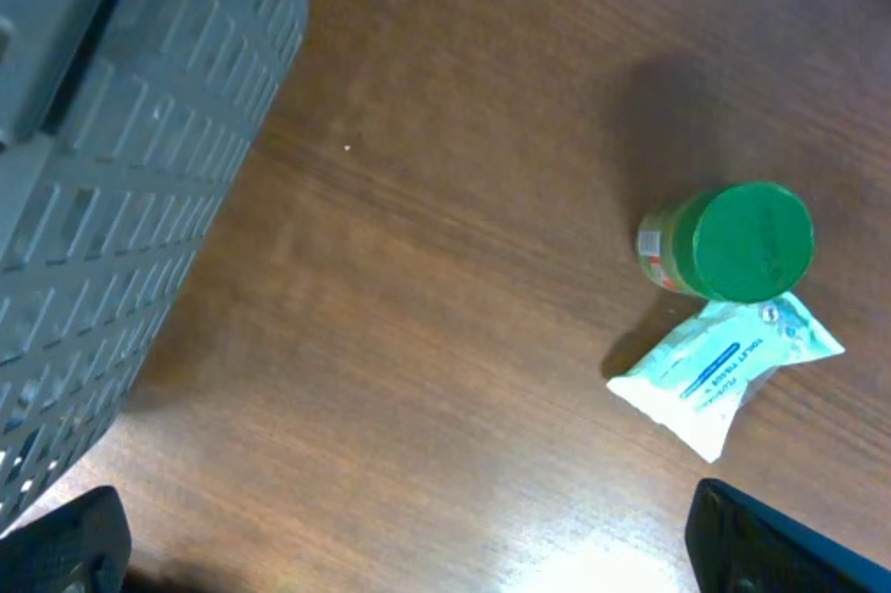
Left of the end effector or right of it, where's the grey slotted basket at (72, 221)?
(A) right
(B) left
B

Looking at the image, does the small packet sit to the right of the end effector?
(A) Yes
(B) No
A

can u tell if the barcode is left or right of gripper
(A) right
(B) left
A

